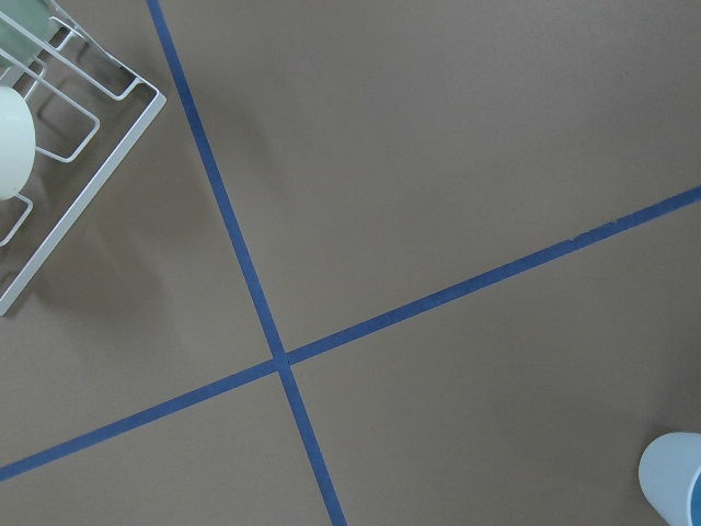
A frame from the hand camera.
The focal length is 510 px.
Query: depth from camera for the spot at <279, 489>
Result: That's 14.8 inches.
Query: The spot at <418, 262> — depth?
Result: The spot at <418, 262> sits about 15.2 inches away.
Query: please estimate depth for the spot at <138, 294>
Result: It's 16.0 inches away.
